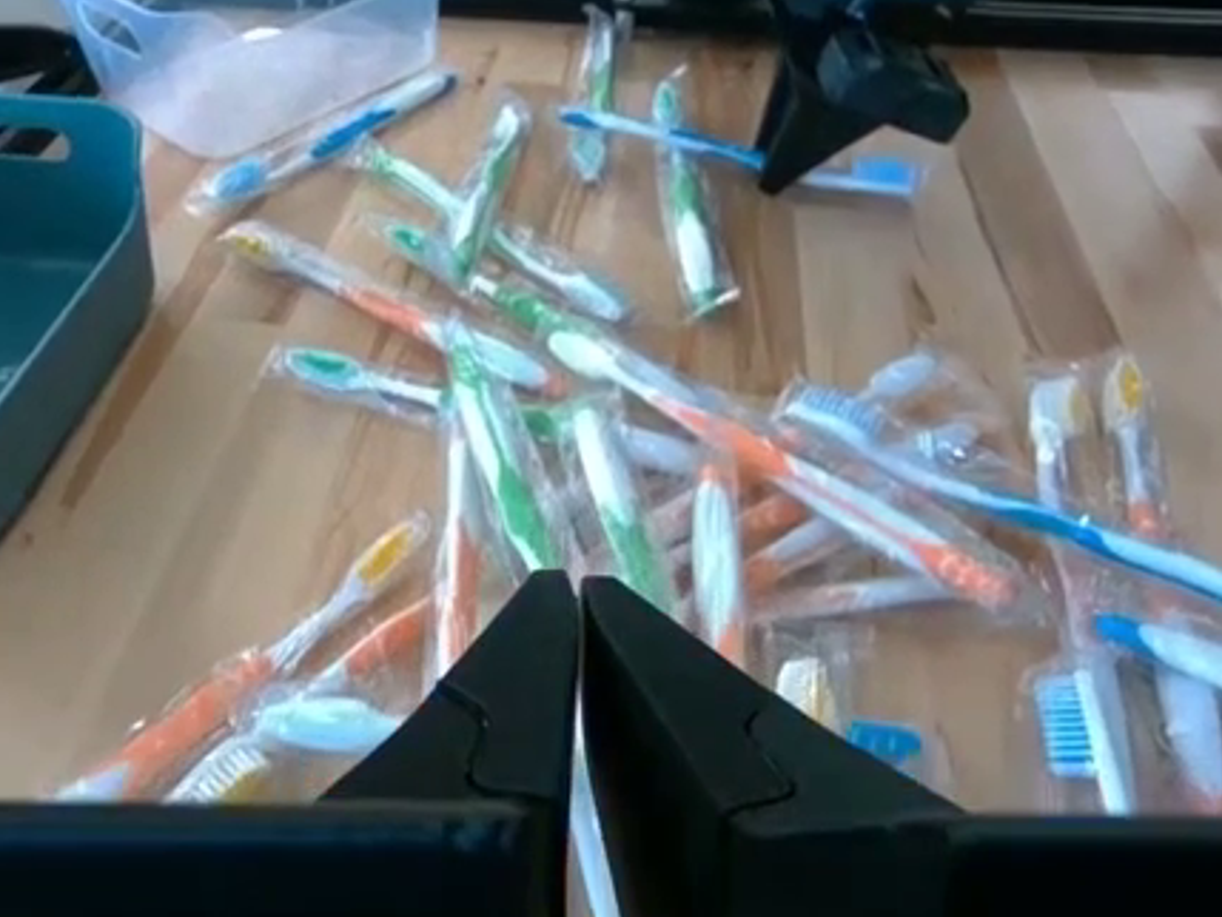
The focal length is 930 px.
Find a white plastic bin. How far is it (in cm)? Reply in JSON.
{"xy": [243, 38], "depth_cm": 47.6}
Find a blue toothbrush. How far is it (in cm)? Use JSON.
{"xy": [824, 408], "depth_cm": 32.1}
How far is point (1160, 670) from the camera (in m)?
0.273
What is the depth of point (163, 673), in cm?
29.1
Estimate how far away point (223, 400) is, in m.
0.375
